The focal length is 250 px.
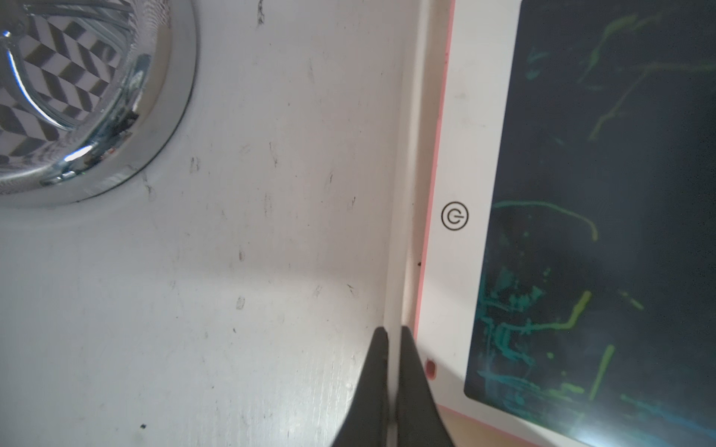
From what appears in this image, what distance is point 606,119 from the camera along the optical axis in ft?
0.257

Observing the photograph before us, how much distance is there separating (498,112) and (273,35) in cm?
12.1

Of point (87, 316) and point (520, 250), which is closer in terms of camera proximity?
point (520, 250)

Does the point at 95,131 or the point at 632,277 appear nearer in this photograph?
the point at 632,277

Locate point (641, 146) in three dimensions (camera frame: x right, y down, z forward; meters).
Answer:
(0.082, -0.023, 0.075)

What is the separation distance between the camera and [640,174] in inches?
2.94

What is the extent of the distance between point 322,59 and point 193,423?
189 millimetres

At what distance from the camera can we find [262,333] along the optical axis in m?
0.130

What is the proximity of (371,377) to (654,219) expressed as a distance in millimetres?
93

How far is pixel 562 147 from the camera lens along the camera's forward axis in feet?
0.270

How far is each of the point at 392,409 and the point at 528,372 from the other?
4.8 cm

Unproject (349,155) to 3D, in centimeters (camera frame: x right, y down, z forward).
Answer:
(-0.9, -3.6, 13.4)

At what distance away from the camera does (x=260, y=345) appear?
13.0 centimetres

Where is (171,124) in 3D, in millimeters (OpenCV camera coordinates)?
(-99, -49, 127)

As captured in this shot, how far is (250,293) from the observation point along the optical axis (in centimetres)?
13.0

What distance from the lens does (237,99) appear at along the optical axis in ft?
0.432

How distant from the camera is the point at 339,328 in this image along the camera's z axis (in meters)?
0.132

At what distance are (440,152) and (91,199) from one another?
173 millimetres

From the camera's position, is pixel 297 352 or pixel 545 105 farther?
pixel 297 352

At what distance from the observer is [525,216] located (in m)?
0.086

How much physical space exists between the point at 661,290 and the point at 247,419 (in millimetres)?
174
